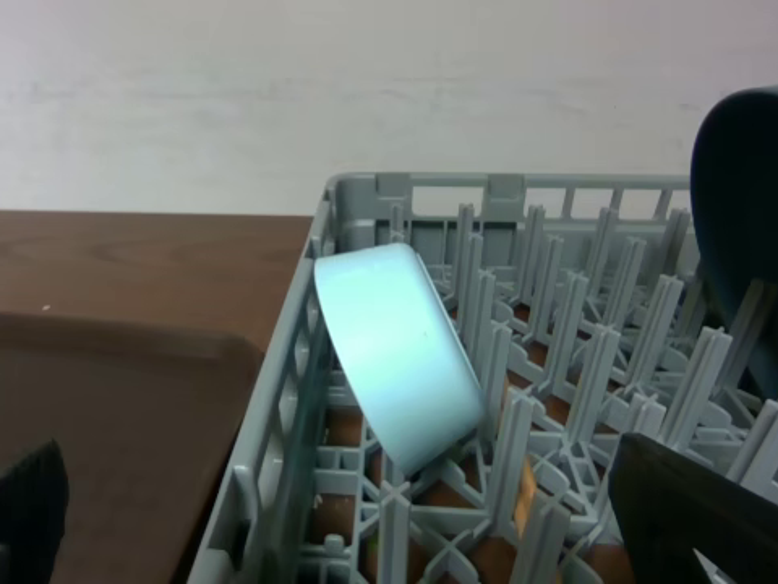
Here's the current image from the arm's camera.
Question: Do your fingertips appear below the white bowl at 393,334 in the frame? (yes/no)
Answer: Yes.

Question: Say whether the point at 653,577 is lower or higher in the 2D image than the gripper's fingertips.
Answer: Lower.

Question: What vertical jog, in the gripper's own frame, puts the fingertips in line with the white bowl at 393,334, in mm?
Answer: 39 down

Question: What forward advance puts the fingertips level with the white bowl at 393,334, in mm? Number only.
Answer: 124

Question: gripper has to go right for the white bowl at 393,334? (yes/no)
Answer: Yes.

